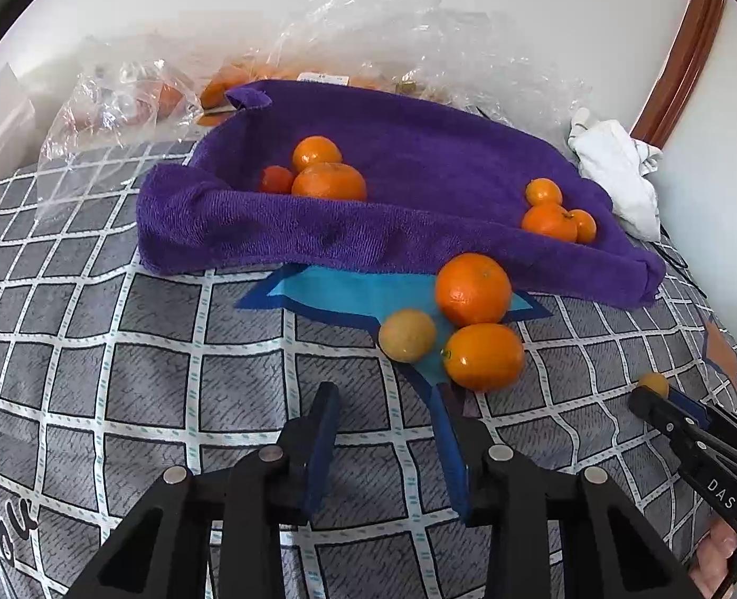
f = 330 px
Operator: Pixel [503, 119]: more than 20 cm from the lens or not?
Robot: yes
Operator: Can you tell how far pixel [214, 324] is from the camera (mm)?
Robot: About 134 mm.
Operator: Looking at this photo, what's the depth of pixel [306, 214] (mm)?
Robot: Approximately 140 mm.
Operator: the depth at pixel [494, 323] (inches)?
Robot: That's 5.9 in.
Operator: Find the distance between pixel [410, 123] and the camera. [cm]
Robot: Around 28.7 cm.
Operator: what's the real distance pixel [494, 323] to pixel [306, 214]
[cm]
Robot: The distance is about 10.2 cm.
